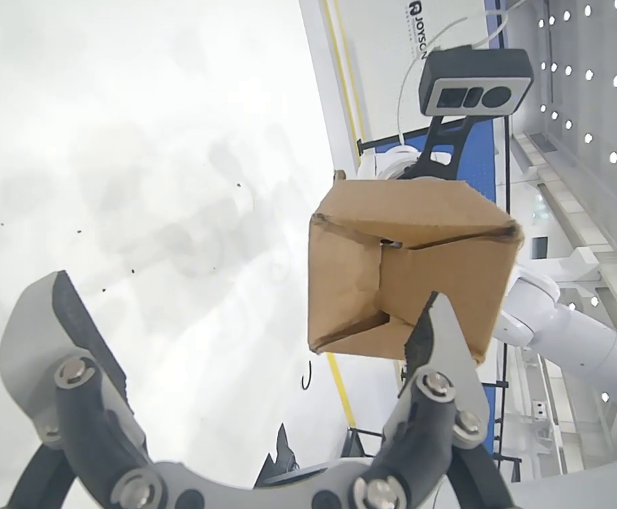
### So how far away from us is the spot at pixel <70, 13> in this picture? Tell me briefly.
From the lens, the spot at pixel <70, 13> is about 0.209 meters away.

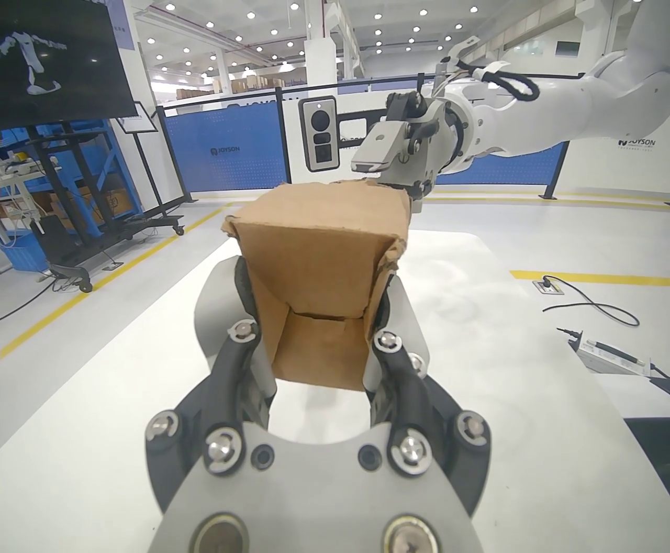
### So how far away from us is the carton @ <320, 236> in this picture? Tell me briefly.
From the lens, the carton @ <320, 236> is about 0.100 meters away.

